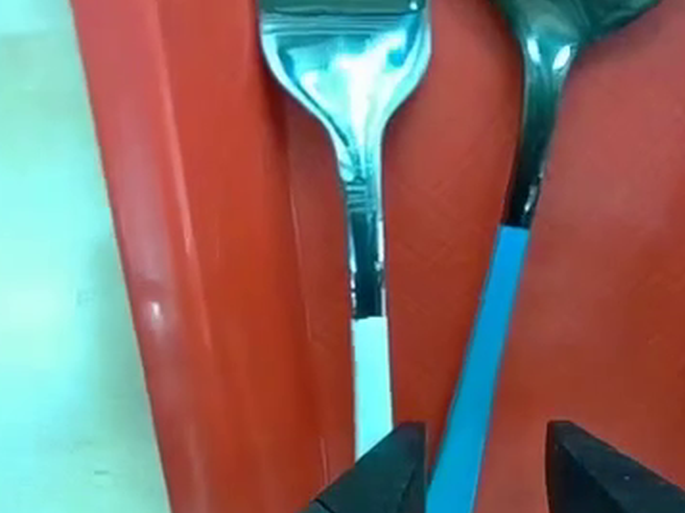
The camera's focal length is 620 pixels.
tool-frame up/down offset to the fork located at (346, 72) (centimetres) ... 6.2 up
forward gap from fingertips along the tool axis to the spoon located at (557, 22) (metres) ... 0.016
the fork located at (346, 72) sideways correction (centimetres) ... 2.4 to the left
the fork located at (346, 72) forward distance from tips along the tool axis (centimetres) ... 1.2
